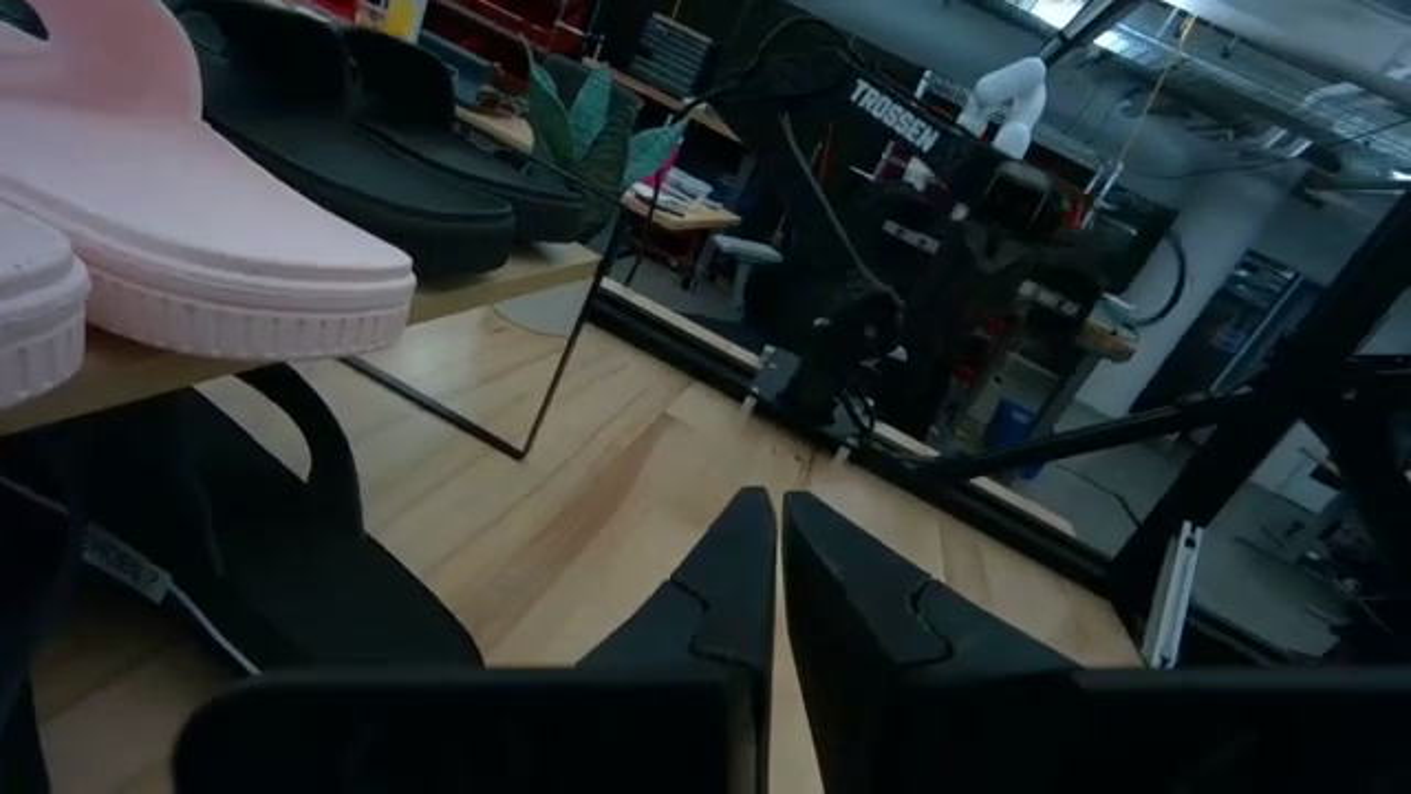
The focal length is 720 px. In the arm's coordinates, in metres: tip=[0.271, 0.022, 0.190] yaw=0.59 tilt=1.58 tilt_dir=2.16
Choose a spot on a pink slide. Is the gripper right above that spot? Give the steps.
Pink slide: pixel (40, 272)
Spot straight below the gripper: below the picture
Offset right in the picture ≈ -0.128 m
Offset up in the picture ≈ 0.026 m
Picture right, in the arm's axes = (cos(yaw), sin(yaw)) = (cos(0.59), sin(0.59)) = (0.831, 0.556)
Picture up, in the arm's axes = (-sin(yaw), cos(yaw)) = (-0.556, 0.831)
Move = offset right * picture right + offset up * picture up = -0.128 * (0.831, 0.556) + 0.026 * (-0.556, 0.831) = (-0.121, -0.050) m
Target = tip + move = (0.271, 0.022) + (-0.121, -0.050) = (0.150, -0.028) m
Length of the move = sqrt((-0.121)^2 + (-0.050)^2) = 0.131 m
Lined up (within 0.02 m)? 0.131 >= 0.02, so no
